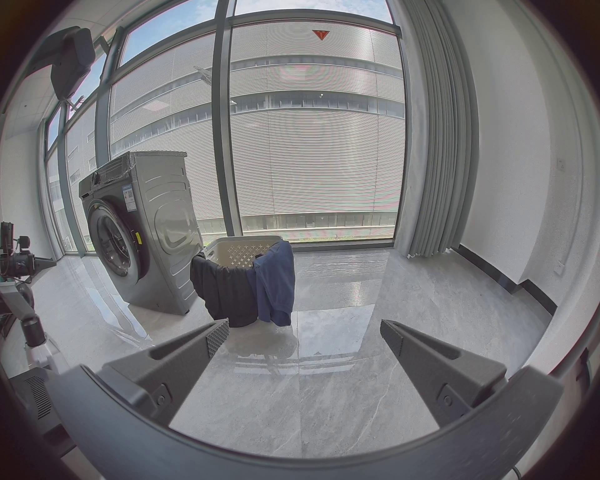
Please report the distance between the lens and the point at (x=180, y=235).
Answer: 74.9 centimetres
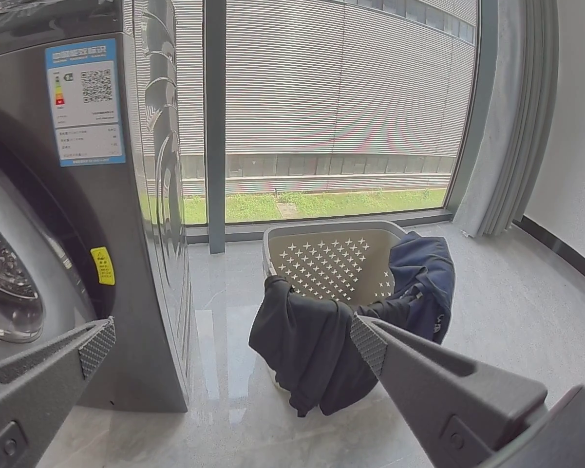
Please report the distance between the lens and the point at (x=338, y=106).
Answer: 104.5 centimetres
